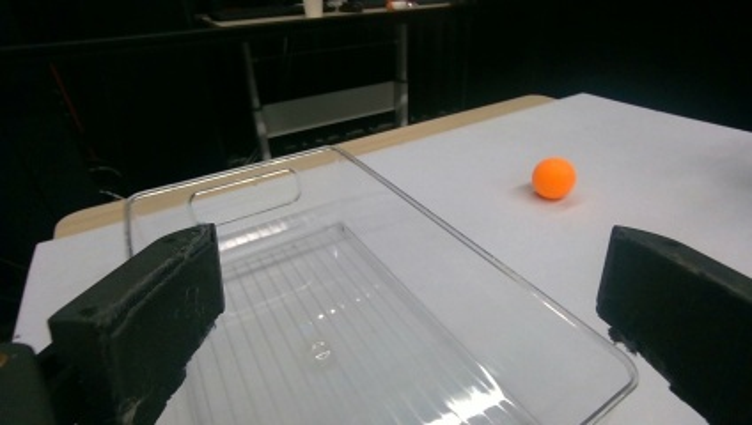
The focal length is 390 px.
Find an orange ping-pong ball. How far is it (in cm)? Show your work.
Position in the image: (554, 174)
Opposite edges: (554, 158), (554, 199)
Size in pixels = 199 - 158 = 41 px
Actual size ≈ 4.0 cm
Depth = focal length * actual size / size in pixels = 390 * 4.0 / 41 = 38.0 cm
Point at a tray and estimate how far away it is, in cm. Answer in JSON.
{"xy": [385, 328], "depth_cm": 25.7}
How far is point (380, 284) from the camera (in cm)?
29.4
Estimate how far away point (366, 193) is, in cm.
30.0
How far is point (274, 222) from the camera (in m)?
0.372
